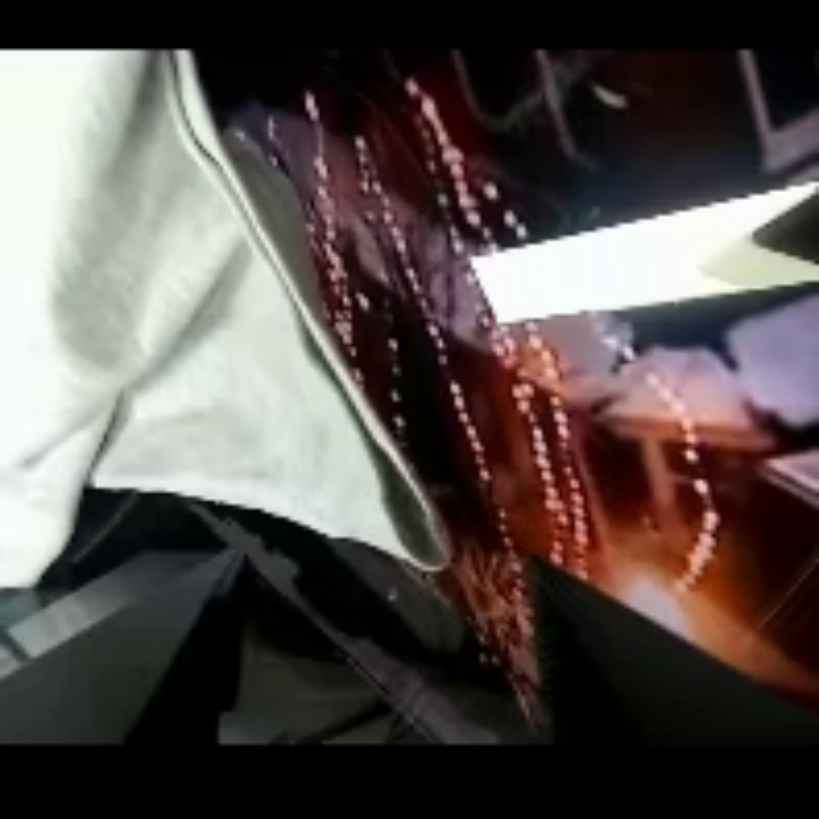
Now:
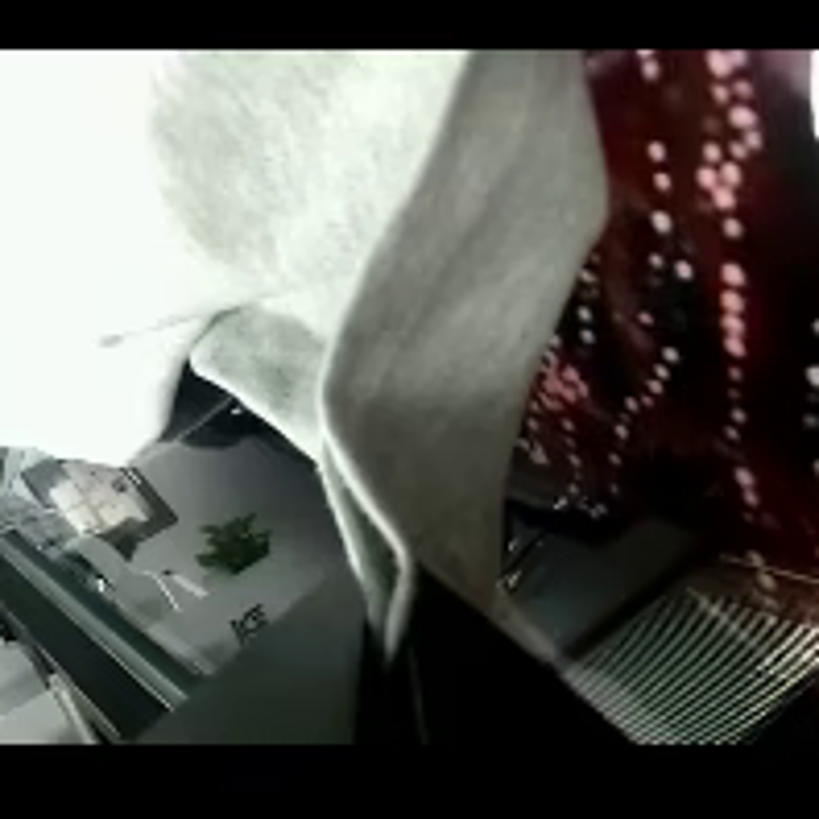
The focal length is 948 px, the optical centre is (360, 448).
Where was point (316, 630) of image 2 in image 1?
on the gripper
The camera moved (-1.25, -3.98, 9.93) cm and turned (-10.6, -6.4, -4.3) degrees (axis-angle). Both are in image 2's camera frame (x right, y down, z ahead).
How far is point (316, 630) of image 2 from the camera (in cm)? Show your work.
Match in image 1: it moves with the camera, so can't triangulate
Depth by eye ≈ 12.4 cm
